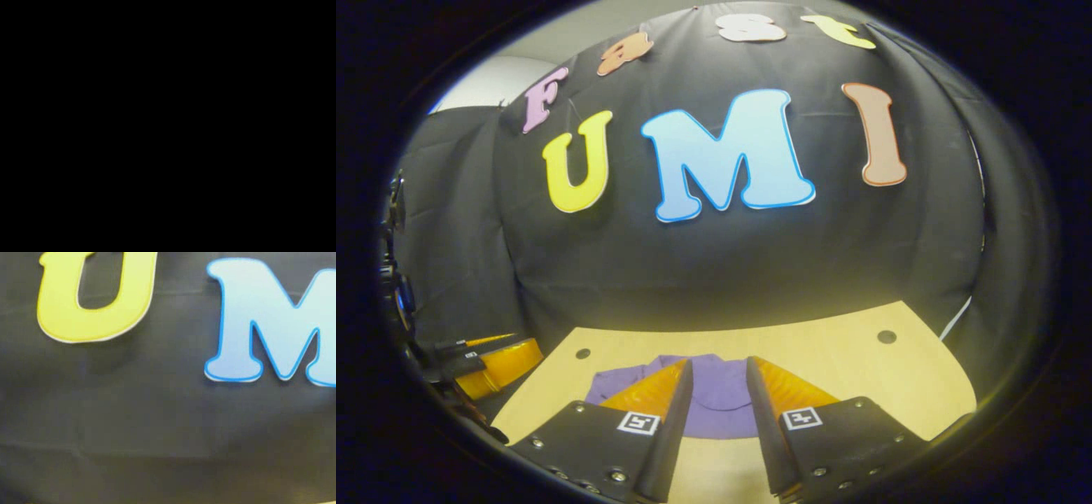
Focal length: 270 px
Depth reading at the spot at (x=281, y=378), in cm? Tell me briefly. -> Estimated at 52.3 centimeters.
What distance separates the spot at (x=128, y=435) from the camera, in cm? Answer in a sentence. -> I'd say 58.7 centimeters.
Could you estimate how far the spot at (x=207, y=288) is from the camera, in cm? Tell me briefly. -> Estimated at 54.4 centimeters.
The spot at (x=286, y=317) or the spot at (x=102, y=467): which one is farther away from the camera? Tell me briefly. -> The spot at (x=102, y=467), by depth.
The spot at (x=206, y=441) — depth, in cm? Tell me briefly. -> Somewhere near 57.0 centimeters.
